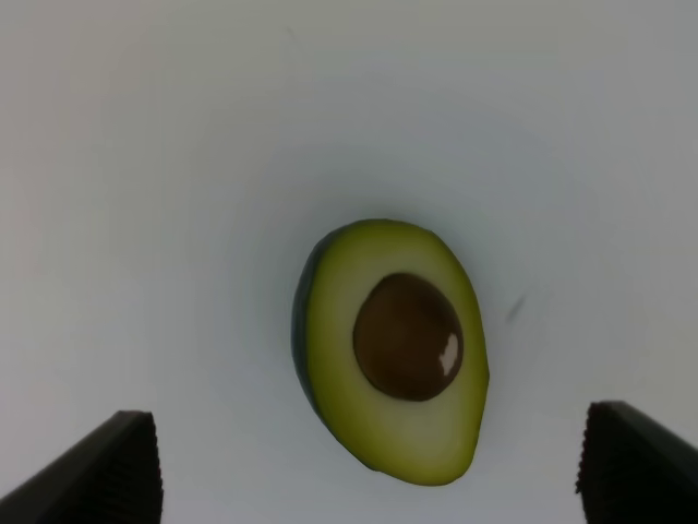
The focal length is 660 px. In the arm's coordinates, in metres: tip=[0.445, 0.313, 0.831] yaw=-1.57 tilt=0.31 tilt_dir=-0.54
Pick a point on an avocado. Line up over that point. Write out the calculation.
Avocado: pixel (393, 349)
Where the gripper would land: (326, 336)
Offset right in the image: about 0.020 m
Offset up in the image: about -0.005 m
Image right, in the arm's axes = (cos(yaw), sin(yaw)) = (cos(-1.57), sin(-1.57)) = (0.001, -1.000)
Image up, in the arm's axes = (-sin(yaw), cos(yaw)) = (1.000, 0.001)
Move = offset right * image right + offset up * image up = 0.020 * (0.001, -1.000) + (-0.005) * (1.000, 0.001) = (-0.005, -0.020) m
New position = tip + move = (0.445, 0.313) + (-0.005, -0.020) = (0.440, 0.293) m
Length of the move = sqrt((-0.005)^2 + (-0.020)^2) = 0.021 m
Lined up to begin with (within 0.02 m)? 0.021 >= 0.02, so no
